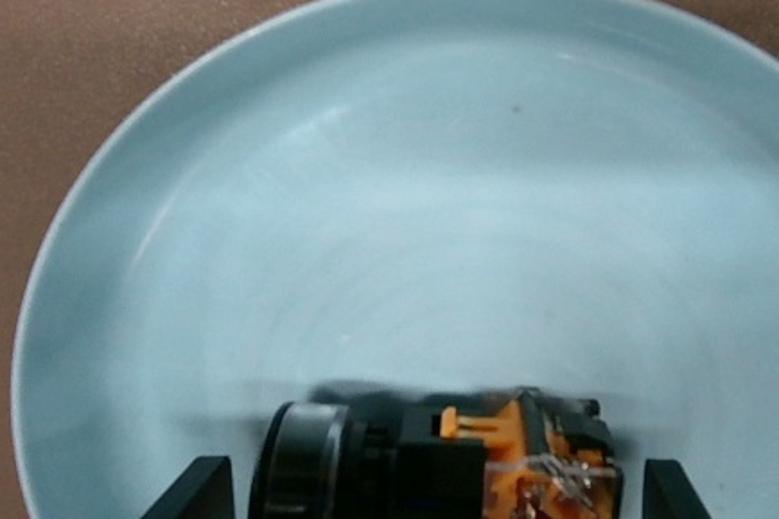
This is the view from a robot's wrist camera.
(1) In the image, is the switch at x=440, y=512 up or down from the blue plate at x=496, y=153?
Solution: down
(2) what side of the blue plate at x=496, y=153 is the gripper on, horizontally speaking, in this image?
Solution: left
